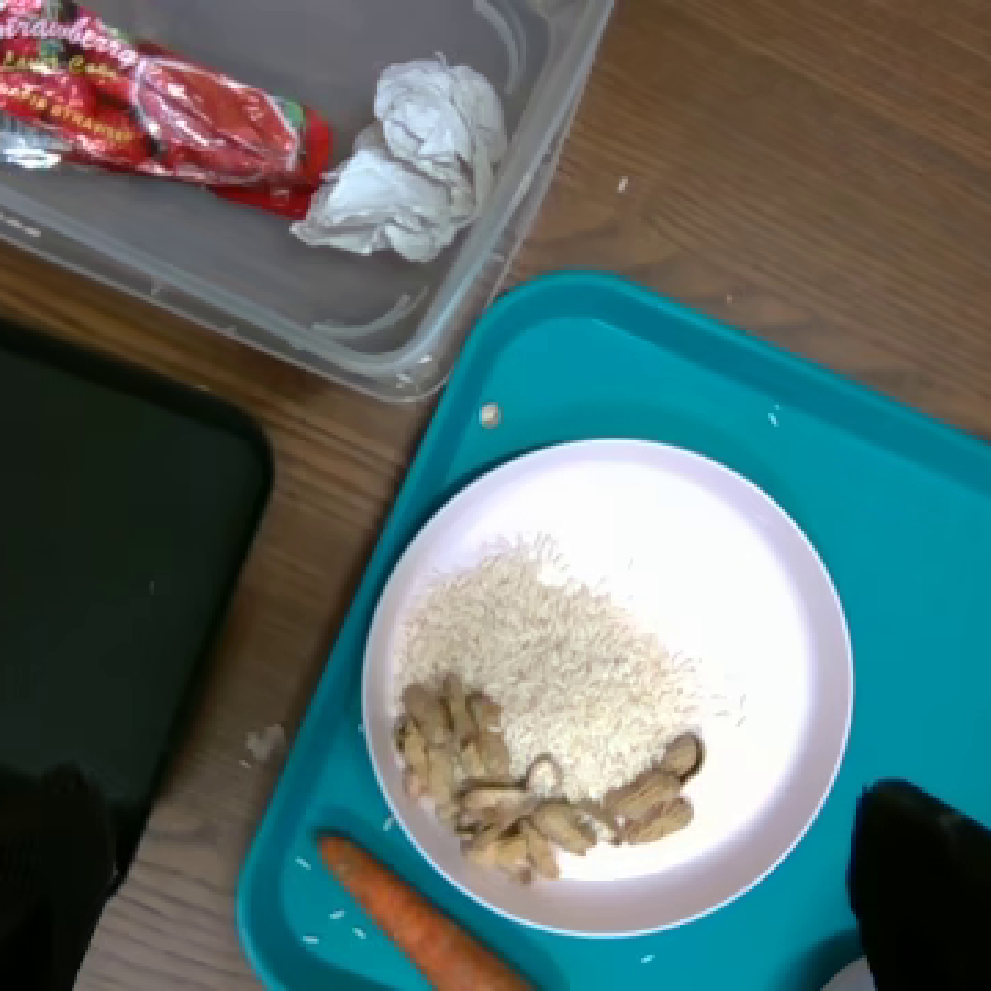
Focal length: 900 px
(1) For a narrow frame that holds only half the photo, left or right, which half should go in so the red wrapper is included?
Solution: Left.
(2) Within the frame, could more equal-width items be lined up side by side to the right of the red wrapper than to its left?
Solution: Yes.
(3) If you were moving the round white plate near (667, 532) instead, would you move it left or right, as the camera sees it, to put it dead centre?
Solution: Left.
